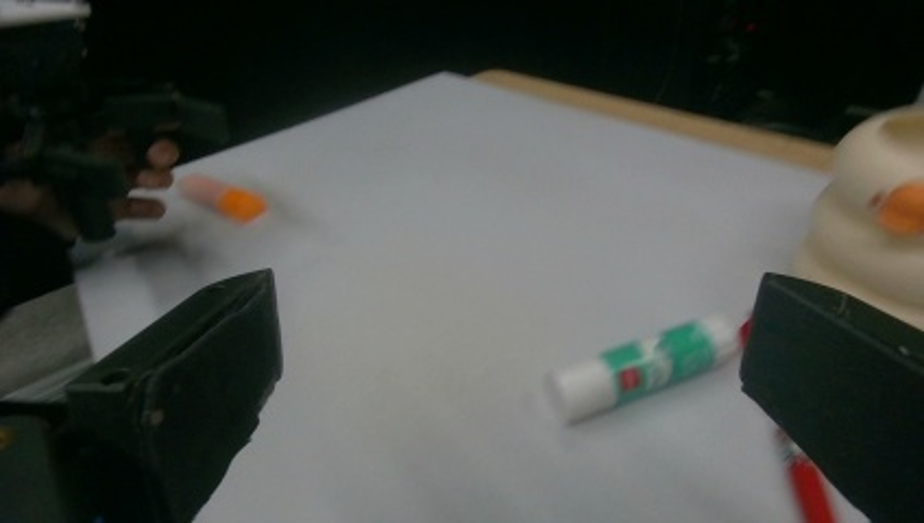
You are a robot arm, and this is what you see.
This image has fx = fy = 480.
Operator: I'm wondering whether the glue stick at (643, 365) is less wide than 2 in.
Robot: yes
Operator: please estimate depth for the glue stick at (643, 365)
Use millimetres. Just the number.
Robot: 226
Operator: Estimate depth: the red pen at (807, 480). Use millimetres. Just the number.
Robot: 192
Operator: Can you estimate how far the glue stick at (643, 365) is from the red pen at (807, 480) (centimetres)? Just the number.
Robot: 7.5
